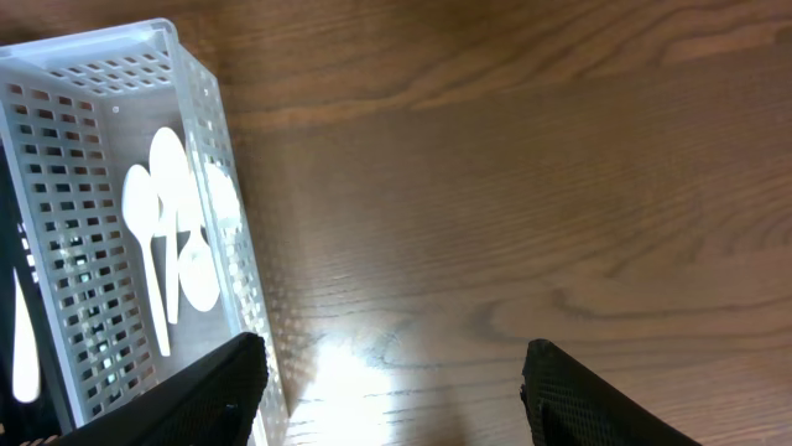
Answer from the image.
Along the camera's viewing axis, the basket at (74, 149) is 0.307 meters out.
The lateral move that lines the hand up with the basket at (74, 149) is 0.247 meters left.
